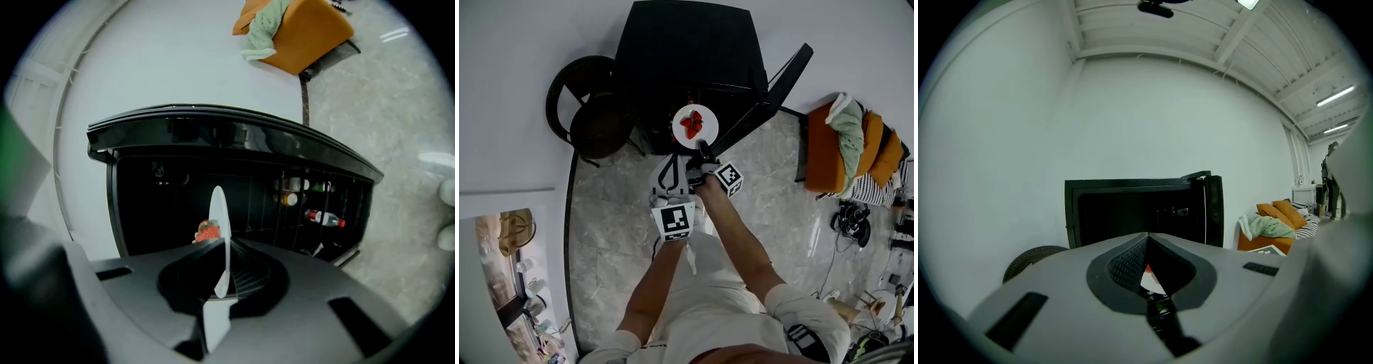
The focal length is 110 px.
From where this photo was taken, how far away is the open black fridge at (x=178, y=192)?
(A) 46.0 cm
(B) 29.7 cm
A
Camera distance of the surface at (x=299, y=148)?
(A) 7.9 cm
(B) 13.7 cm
B
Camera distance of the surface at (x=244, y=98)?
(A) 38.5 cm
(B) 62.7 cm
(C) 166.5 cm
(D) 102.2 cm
B
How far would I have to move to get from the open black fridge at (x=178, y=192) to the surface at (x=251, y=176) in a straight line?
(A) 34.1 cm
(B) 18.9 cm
A
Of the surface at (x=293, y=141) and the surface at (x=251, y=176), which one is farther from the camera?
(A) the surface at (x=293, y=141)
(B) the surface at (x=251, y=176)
B
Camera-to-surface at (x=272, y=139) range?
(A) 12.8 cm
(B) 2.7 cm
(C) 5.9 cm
A
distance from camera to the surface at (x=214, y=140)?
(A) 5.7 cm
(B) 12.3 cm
B
